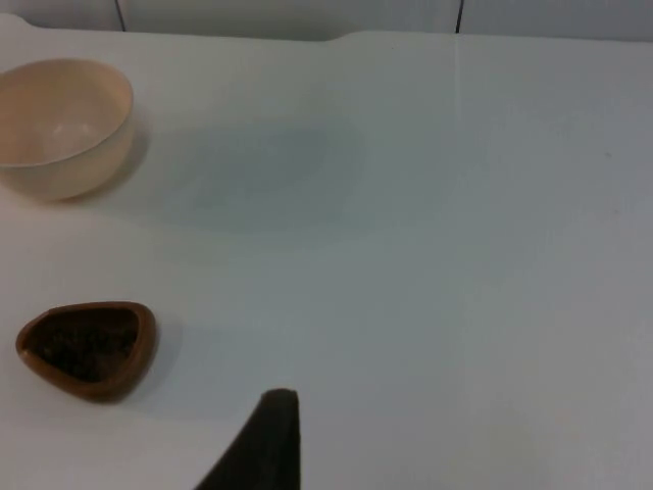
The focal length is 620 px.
1. I want to know how far the cup near (88, 346) is from the camera. (in cm)
44.4
2. Camera-wise, the bowl near (62, 124) or the spot at pixel (386, 279), which is closer?
spot at pixel (386, 279)
3. quick check: the spot at pixel (449, 252) or the spot at pixel (351, 438) closer to cam?
spot at pixel (351, 438)
